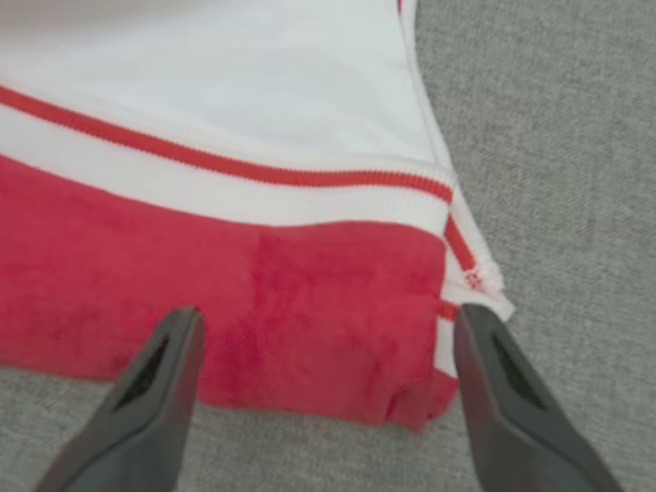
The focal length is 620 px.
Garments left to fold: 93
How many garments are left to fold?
There are 93 garments left to fold.
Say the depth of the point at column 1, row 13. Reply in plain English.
Approximately 136 millimetres.
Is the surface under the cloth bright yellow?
No, the surface under the cloth is grey.
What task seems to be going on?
Handling or folding a garment
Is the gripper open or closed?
Open
